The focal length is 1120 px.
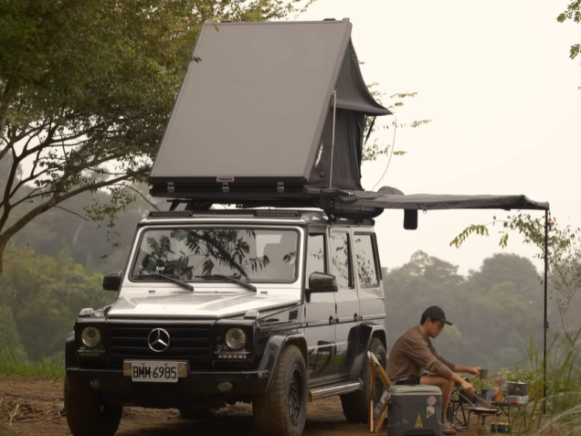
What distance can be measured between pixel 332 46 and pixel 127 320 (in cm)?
462

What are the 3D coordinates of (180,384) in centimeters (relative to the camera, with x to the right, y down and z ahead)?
(-98, 148, 1003)

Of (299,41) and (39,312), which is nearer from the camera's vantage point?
(299,41)

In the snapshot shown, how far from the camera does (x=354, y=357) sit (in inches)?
497

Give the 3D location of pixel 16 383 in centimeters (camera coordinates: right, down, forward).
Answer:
(-416, 251, 1706)

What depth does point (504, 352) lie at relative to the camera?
75.2 metres

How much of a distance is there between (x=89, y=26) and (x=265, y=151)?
8.09ft

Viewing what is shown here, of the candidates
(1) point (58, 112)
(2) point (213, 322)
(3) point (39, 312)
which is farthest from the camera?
(3) point (39, 312)

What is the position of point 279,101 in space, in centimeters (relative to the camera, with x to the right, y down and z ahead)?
(-12, -130, 1260)

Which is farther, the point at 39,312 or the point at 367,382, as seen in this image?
the point at 39,312

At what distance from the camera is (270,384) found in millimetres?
10154

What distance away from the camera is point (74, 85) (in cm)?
1493

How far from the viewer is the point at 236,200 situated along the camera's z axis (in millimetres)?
12388

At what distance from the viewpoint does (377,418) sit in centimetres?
1185

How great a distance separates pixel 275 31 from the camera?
13.5 meters

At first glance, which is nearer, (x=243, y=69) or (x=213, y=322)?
(x=213, y=322)

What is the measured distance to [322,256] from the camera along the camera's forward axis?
11.8m

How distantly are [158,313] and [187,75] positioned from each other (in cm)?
399

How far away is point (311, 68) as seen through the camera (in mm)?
12924

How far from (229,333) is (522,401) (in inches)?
143

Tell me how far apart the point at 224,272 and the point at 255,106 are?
2.30 m

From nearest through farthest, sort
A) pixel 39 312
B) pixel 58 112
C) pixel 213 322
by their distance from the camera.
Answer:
1. pixel 213 322
2. pixel 58 112
3. pixel 39 312

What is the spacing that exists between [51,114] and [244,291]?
9848 mm
